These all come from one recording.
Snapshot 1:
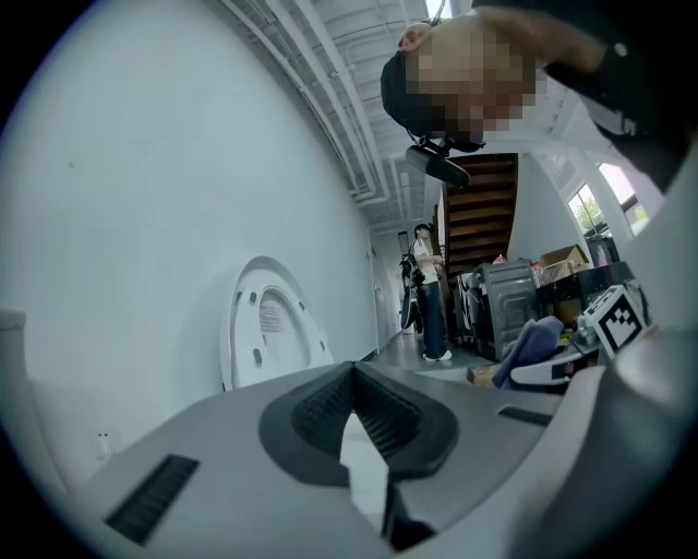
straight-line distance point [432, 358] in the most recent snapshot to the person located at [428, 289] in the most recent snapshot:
2.4 feet
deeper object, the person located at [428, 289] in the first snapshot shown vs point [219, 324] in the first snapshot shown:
The person located at [428, 289] in the first snapshot shown
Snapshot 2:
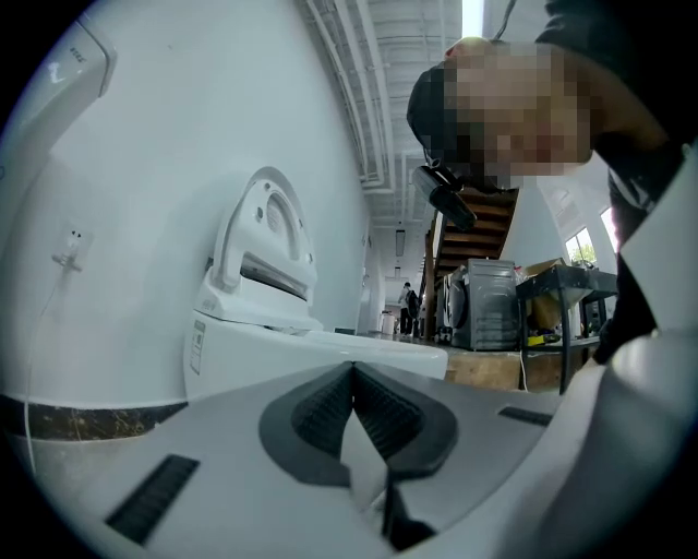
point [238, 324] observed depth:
0.9 feet
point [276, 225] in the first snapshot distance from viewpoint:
2.6 feet
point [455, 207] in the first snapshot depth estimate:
7.3 feet
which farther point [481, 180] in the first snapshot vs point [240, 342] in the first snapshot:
Point [481, 180] in the first snapshot
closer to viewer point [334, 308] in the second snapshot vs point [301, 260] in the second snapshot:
Point [301, 260] in the second snapshot
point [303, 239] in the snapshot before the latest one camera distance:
3.3 feet
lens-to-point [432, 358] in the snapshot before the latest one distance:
5.0 feet
